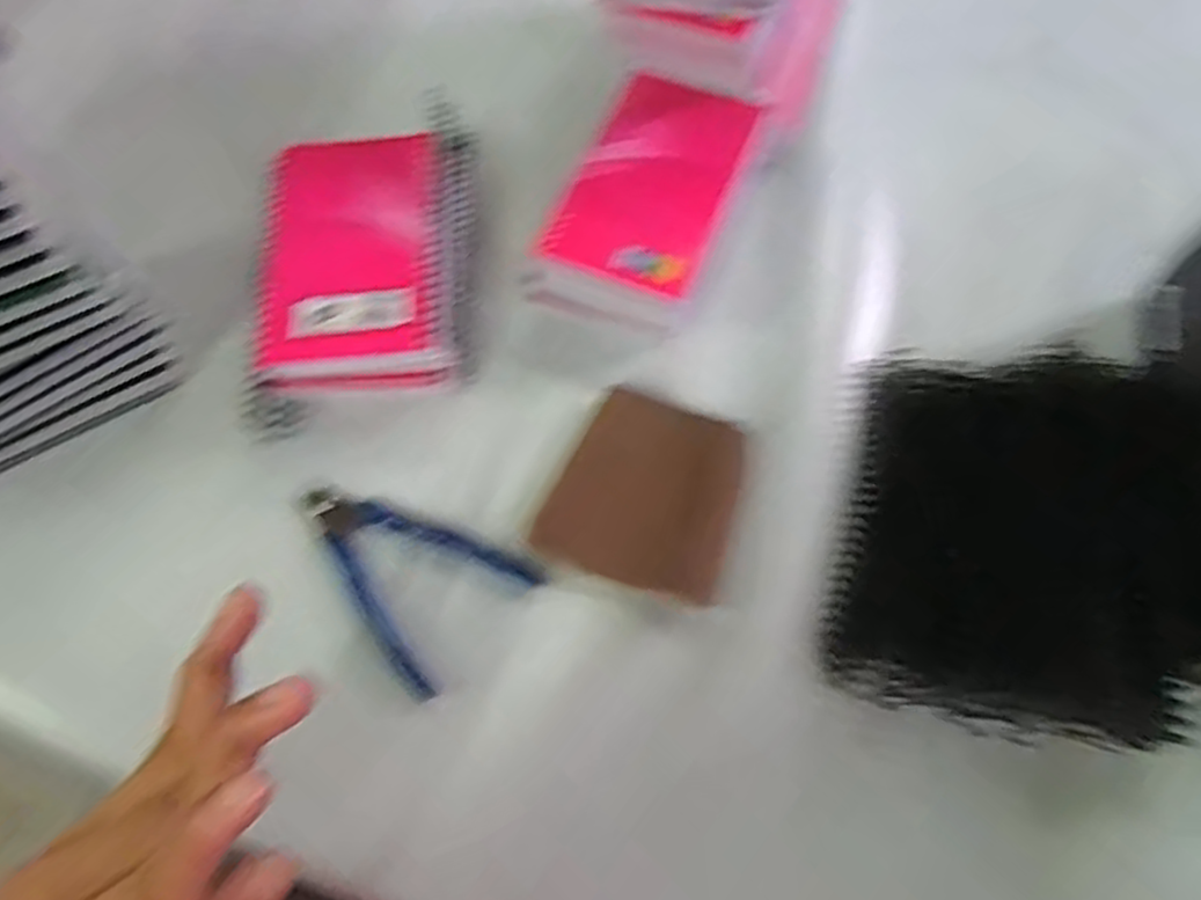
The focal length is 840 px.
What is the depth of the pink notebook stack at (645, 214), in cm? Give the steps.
Opposite edges: (695, 88), (595, 313)
Real span across the view ≈ 13.0 cm
Apparent span = sqrt((695 - 595)^2 + (313 - 88)^2) = 246 px
Distance = focal length * real span / apparent span = 840 * 13.0 / 246 = 44.4 cm
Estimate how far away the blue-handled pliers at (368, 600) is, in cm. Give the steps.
Opposite edges: (300, 500), (547, 580)
Real span across the view ≈ 12.0 cm
Apparent span = sqrt((547 - 300)^2 + (580 - 500)^2) = 260 px
Distance = focal length * real span / apparent span = 840 * 12.0 / 260 = 38.8 cm
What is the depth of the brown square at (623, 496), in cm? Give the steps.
Opposite edges: (539, 504), (724, 566)
Real span across the view ≈ 9.2 cm
Apparent span = sqrt((724 - 539)^2 + (566 - 504)^2) = 195 px
Distance = focal length * real span / apparent span = 840 * 9.2 / 195 = 39.6 cm
